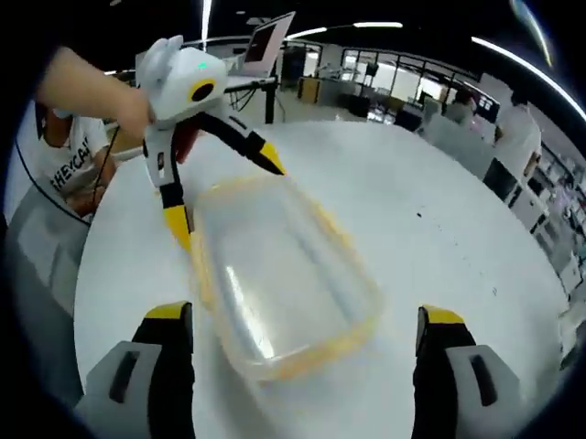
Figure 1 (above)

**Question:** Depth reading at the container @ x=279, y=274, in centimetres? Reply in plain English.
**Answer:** Around 20.5 centimetres.

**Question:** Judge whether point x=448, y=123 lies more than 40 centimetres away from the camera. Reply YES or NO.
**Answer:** YES

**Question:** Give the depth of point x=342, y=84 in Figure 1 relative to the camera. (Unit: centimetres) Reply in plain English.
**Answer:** 363.6 centimetres, roughly.

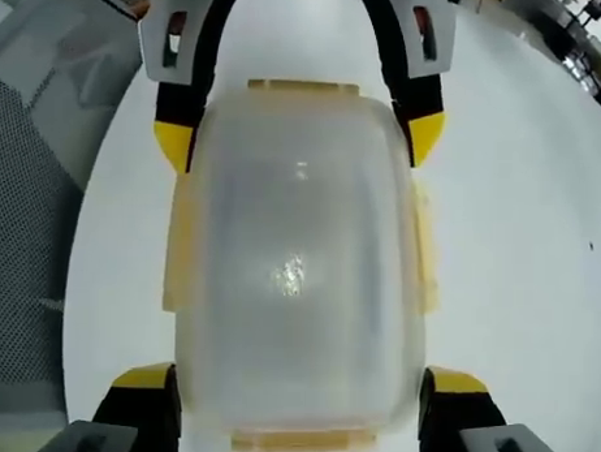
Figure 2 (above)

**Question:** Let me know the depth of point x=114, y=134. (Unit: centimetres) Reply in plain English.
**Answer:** Point x=114, y=134 sits about 21.0 centimetres away.

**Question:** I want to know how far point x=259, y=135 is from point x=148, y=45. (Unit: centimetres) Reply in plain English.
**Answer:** They're about 6.7 centimetres apart.

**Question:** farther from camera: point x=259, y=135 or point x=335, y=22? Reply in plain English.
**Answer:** Looks like point x=335, y=22.

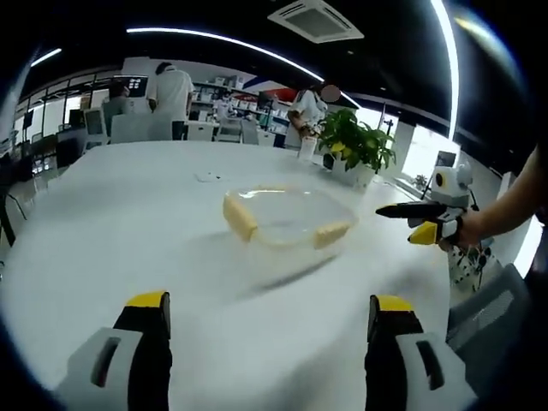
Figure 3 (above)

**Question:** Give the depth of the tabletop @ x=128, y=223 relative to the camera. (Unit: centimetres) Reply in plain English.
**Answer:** That's 21.5 centimetres.

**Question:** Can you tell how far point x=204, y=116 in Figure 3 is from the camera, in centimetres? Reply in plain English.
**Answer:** Approximately 430.9 centimetres.

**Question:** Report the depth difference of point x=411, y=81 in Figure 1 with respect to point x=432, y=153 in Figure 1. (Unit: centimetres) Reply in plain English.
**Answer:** Just about 249.5 centimetres.

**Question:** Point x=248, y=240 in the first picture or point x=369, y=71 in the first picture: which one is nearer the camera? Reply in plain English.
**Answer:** Point x=248, y=240 in the first picture is nearer the lens.

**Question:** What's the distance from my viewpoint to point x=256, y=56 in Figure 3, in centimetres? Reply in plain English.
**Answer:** The depth is 355.8 centimetres.

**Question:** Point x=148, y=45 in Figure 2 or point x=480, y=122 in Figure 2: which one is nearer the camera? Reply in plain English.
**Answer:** point x=148, y=45 in Figure 2

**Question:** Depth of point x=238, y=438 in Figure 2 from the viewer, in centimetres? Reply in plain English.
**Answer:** Point x=238, y=438 in Figure 2 sits about 8.6 centimetres away.

